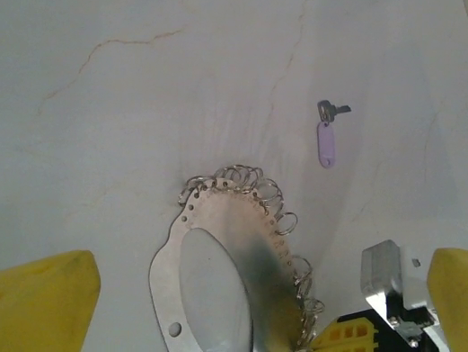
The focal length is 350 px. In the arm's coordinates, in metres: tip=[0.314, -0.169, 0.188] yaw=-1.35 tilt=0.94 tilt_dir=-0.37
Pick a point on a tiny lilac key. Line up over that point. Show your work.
Tiny lilac key: pixel (326, 140)
Where the gripper would land: (102, 253)
Offset right in the picture ≈ 0.212 m
Offset up in the picture ≈ 0.107 m
Picture right, in the arm's axes = (cos(yaw), sin(yaw)) = (cos(-1.35), sin(-1.35)) = (0.219, -0.976)
Picture up, in the arm's axes = (-sin(yaw), cos(yaw)) = (0.976, 0.219)
Move = offset right × picture right + offset up × picture up = 0.212 × (0.219, -0.976) + 0.107 × (0.976, 0.219) = (0.151, -0.183) m
Goal = tip + move = (0.314, -0.169) + (0.151, -0.183) = (0.465, -0.352) m
Length of the move = √(0.151² + (-0.183)²) = 0.237 m
Already lined up (within 0.02 m)? 0.237 ≥ 0.02, so no
